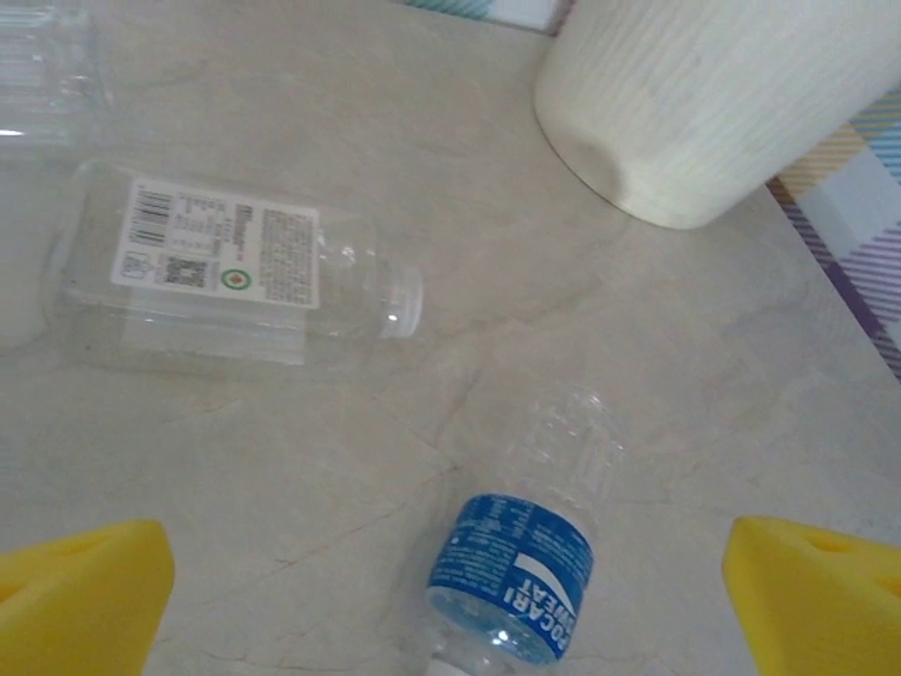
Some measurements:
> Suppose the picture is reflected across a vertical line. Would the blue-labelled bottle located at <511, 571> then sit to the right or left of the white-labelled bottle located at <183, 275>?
Left
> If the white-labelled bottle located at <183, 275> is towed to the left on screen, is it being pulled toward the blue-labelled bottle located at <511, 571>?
No
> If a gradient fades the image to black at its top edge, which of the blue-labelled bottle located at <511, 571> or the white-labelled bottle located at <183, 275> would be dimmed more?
The white-labelled bottle
